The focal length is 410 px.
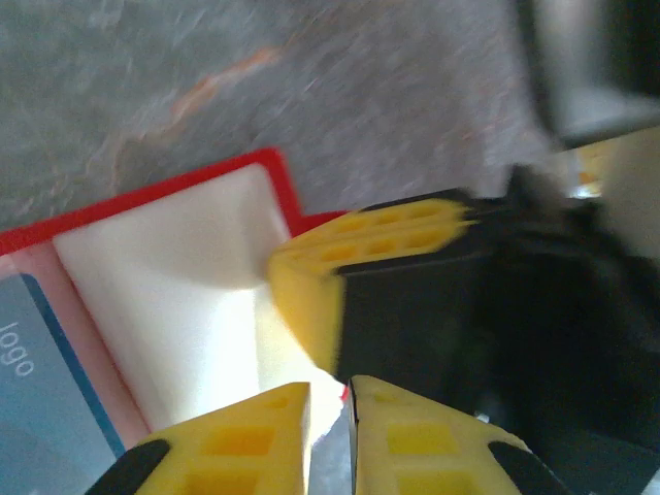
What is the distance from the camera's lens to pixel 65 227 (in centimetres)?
9.9

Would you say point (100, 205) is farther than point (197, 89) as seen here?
No

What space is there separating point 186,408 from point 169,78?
9.8cm

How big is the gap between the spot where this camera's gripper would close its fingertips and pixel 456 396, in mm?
41

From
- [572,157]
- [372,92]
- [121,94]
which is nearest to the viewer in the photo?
[121,94]

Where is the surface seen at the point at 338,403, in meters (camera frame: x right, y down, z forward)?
(0.006, 0.063, 0.165)

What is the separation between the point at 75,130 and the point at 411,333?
103 mm

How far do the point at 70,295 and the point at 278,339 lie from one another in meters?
0.06

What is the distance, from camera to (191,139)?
0.13 metres

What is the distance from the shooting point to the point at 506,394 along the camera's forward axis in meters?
0.11

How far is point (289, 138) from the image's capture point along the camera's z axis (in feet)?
0.52

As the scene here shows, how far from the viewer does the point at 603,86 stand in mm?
78

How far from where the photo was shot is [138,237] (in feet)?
0.35

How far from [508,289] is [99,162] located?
0.367 ft

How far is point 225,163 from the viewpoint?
0.14m

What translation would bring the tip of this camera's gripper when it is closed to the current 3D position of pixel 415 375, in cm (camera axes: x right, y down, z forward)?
(2.3, 0.0, 1.6)

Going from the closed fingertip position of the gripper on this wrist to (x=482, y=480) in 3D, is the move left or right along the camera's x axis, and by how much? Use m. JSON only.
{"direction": "right", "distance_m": 0.020}

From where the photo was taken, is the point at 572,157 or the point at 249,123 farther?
the point at 572,157

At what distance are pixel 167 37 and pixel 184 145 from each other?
34 mm

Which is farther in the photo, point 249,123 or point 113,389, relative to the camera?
point 249,123

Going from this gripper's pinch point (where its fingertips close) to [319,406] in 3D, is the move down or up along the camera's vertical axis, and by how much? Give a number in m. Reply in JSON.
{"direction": "down", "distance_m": 0.026}

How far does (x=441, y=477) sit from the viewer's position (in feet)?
0.19

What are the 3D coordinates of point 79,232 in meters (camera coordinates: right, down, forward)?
(-0.061, -0.004, 0.100)

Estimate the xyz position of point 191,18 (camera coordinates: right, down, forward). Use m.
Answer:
(-0.044, -0.075, 0.131)

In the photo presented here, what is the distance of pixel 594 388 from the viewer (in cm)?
8.3

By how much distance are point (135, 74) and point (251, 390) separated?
10.1 centimetres

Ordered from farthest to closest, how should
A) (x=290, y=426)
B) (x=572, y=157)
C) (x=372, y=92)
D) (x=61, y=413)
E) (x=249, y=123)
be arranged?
(x=572, y=157)
(x=372, y=92)
(x=249, y=123)
(x=61, y=413)
(x=290, y=426)
